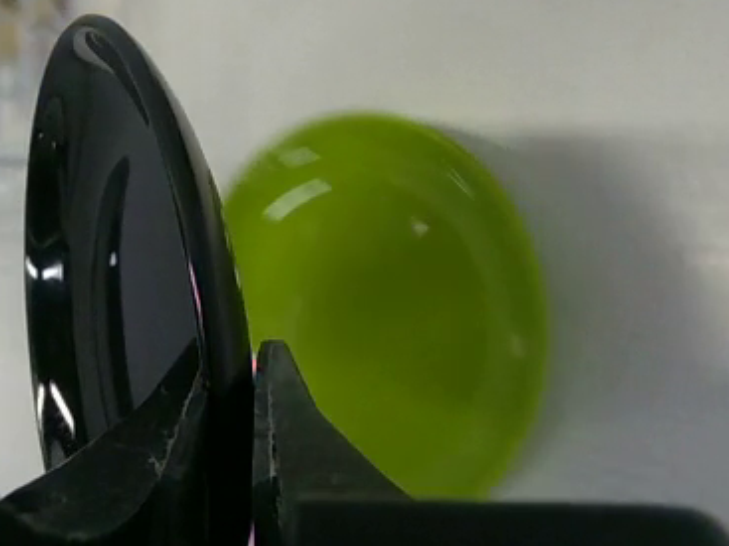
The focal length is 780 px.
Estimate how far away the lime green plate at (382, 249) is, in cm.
28.1
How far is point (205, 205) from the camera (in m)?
0.132
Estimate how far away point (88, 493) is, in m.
0.077
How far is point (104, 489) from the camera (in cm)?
7.8
